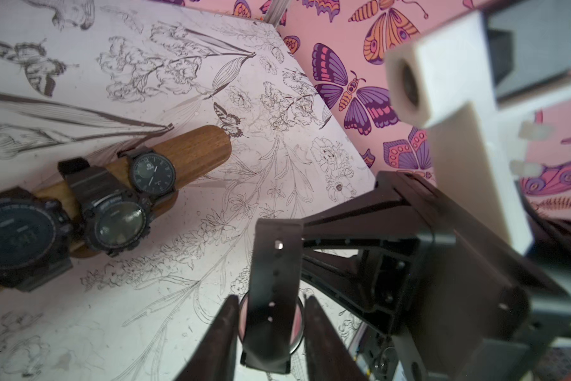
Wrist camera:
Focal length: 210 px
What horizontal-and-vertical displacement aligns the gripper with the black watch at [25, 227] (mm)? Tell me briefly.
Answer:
Correction is 165 mm to the left and 1 mm up.
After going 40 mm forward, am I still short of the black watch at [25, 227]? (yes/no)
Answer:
yes
